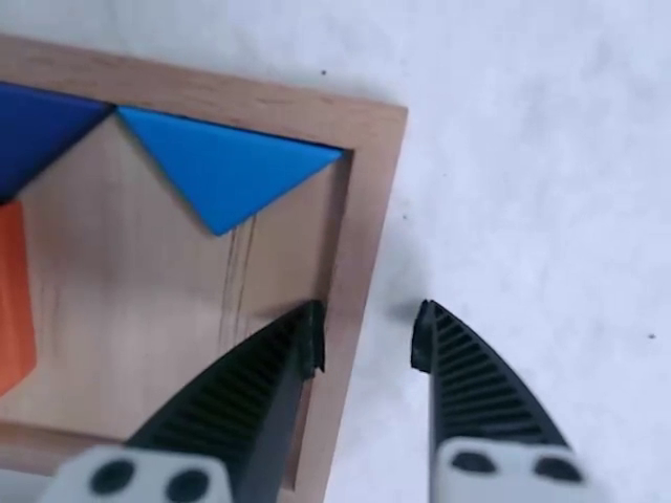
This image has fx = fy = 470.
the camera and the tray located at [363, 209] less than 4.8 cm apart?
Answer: no
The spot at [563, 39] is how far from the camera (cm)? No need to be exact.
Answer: Roughly 10 cm.
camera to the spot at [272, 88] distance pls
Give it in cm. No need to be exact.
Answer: Roughly 10 cm from the viewpoint.
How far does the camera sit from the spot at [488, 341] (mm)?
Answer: Approximately 125 mm.
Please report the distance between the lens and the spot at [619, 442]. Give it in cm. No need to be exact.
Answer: Somewhere near 14 cm.
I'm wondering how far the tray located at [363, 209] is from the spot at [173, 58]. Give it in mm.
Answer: Best guess: 52 mm.
